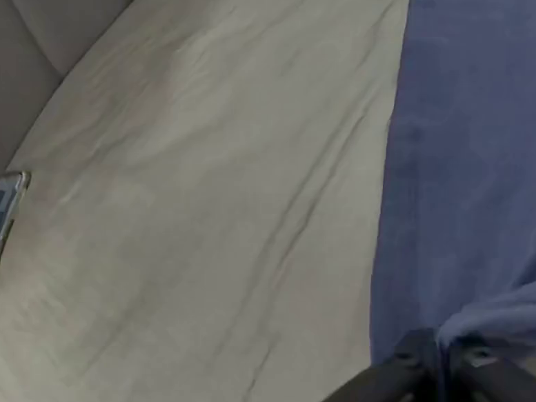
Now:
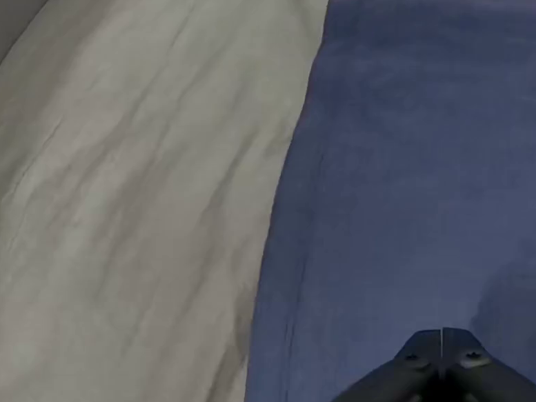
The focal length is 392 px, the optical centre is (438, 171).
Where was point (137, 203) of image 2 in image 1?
[315, 31]
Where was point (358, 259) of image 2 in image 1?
[460, 47]
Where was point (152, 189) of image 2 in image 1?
[327, 26]
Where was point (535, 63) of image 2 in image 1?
out of view
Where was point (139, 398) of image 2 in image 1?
[315, 111]
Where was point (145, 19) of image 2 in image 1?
out of view
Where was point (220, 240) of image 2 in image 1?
[379, 40]
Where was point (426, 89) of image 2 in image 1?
out of view
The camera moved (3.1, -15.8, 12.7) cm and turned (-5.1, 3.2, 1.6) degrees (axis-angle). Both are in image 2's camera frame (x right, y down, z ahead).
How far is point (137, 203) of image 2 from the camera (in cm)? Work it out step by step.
In image 1: (315, 31)
Lens distortion: too large to triangulate
Estimated depth ≈ 16.4 cm
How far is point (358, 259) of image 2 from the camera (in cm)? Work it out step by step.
In image 1: (460, 47)
Lens distortion: small
Corrected for the turn = (460, 47) rotated by (5.1, -3.2, -1.6) degrees = (434, 7)
Shift in y = 7 - 259 = -252 px
Pixels from centre = 7 - 171 = -164 px
Depth = (focal length × move down - pixels from centre × move ahead) / shift = (392 × (-15.8) - (-164) × 12.7) / (-252) = (-6193.6 - (-2082.8)) / (-252) = -4110.8 / (-252) = 16.3 cm
